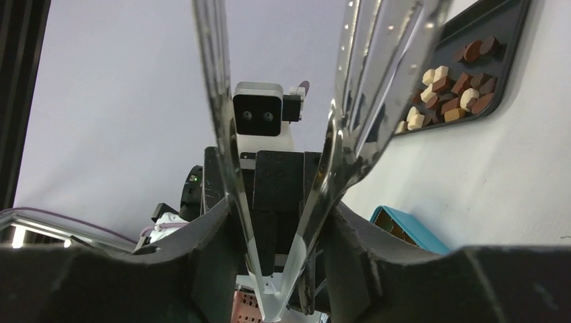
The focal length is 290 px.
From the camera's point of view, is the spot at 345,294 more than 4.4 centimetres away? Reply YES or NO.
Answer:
YES
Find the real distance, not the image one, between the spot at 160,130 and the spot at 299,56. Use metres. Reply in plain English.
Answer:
Going straight from the spot at 160,130 to the spot at 299,56 covers 0.459 metres.
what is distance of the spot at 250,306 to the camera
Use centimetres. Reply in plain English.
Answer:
The distance between the lens and the spot at 250,306 is 96.3 centimetres.
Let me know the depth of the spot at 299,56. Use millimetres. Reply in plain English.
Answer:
Relative to the camera, the spot at 299,56 sits at a depth of 827 millimetres.
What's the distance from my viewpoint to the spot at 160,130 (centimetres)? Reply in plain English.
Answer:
Relative to the camera, the spot at 160,130 sits at a depth of 85.1 centimetres.
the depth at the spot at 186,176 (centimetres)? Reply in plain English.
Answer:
From the lens, the spot at 186,176 is about 88.7 centimetres away.
